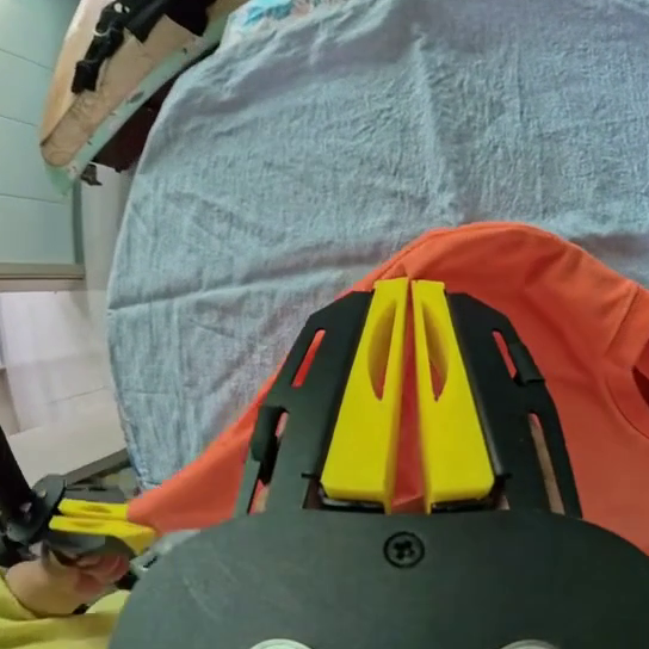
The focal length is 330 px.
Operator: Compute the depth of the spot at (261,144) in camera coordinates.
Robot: That's 12.1 inches.
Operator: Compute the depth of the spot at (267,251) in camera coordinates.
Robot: That's 12.3 inches.
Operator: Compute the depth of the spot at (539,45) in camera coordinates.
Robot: That's 6.9 inches.
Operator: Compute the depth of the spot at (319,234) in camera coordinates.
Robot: That's 11.3 inches.
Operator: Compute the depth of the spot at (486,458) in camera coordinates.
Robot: That's 2.4 inches.
